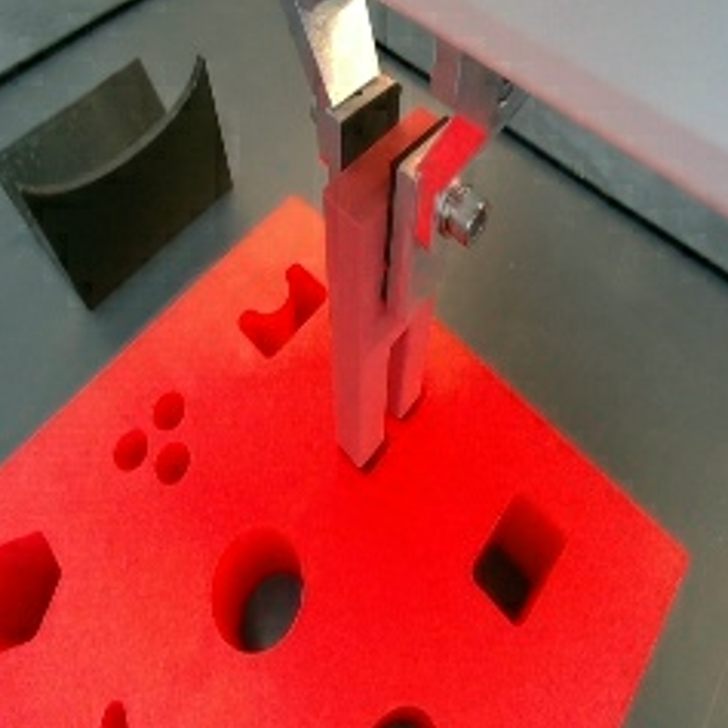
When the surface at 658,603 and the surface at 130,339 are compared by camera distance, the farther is the surface at 130,339.
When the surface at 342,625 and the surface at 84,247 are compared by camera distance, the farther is the surface at 84,247.
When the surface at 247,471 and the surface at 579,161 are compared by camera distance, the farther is the surface at 579,161.
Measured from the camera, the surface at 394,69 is 40.8 cm away.
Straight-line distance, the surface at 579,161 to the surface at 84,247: 33.2 cm.
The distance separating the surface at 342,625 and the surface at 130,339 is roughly 20.2 cm.
